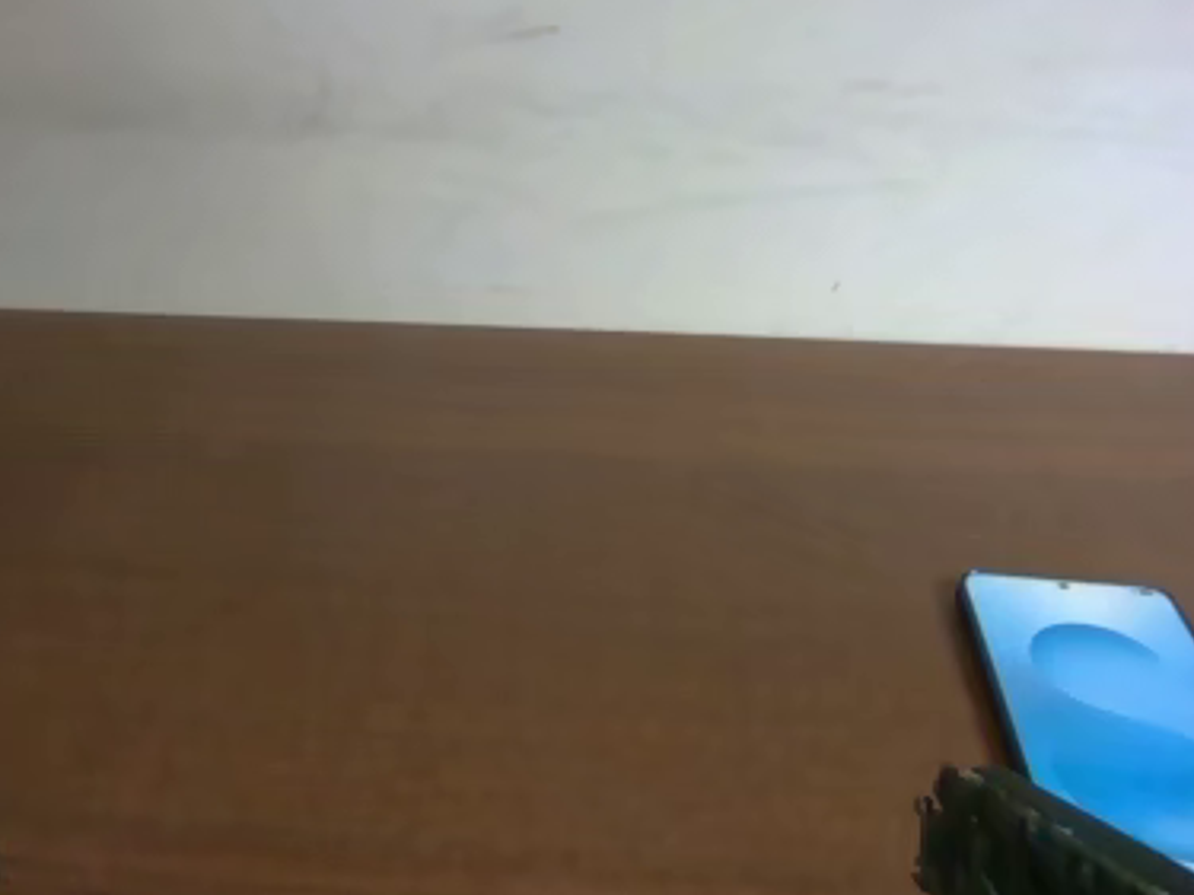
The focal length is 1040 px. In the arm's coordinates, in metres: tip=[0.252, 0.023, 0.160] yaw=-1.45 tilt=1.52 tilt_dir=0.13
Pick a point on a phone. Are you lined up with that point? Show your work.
Phone: at (1131, 737)
Going straight down, the gripper lands: below the image
Offset right in the image ≈ 0.203 m
Offset up in the image ≈ 0.171 m
Image right, in the arm's axes = (cos(yaw), sin(yaw)) = (cos(-1.45), sin(-1.45)) = (0.121, -0.993)
Image up, in the arm's axes = (-sin(yaw), cos(yaw)) = (0.993, 0.121)
Move = offset right * image right + offset up * image up = 0.203 * (0.121, -0.993) + 0.171 * (0.993, 0.121) = (0.194, -0.181) m
New position = tip + move = (0.252, 0.023) + (0.194, -0.181) = (0.446, -0.158) m
Distance to move = sqrt(0.194^2 + (-0.181)^2) = 0.265 m
Lined up (within 0.02 m)? 0.265 >= 0.02, so no
